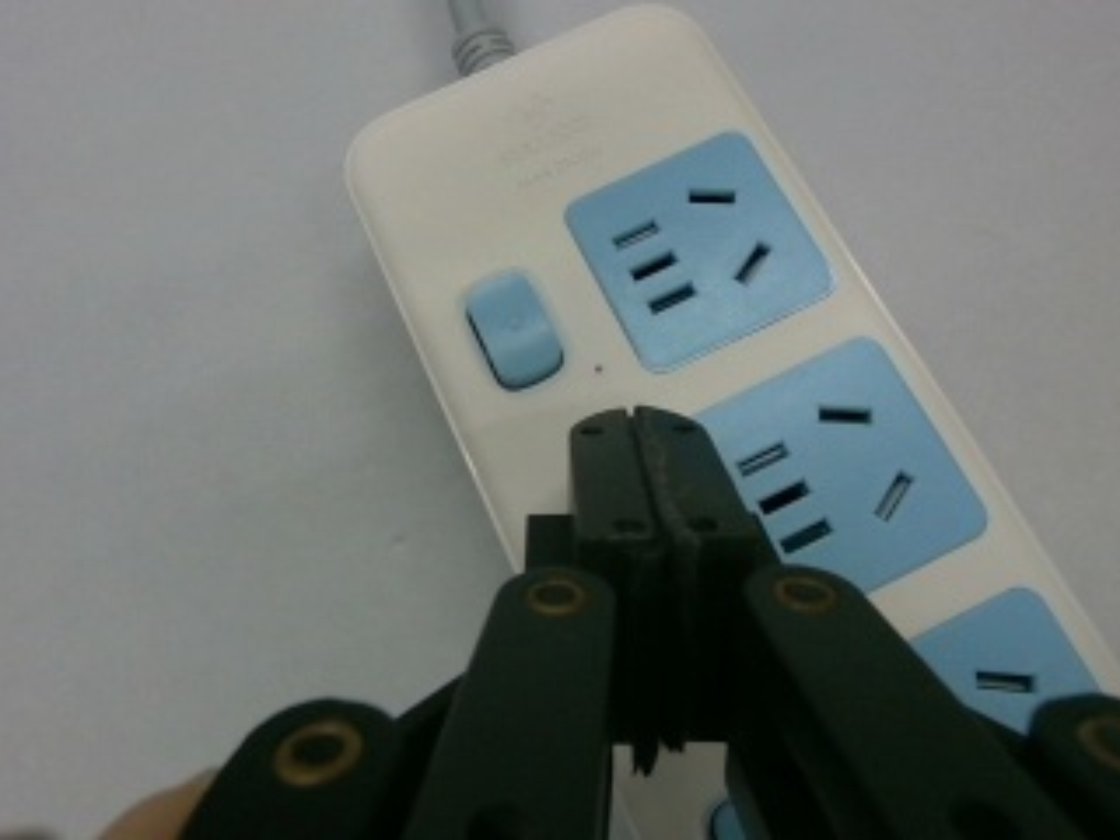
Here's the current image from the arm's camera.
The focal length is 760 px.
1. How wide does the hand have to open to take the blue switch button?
11 mm
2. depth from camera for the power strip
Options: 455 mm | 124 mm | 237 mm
124 mm
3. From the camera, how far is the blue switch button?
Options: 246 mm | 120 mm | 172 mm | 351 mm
120 mm
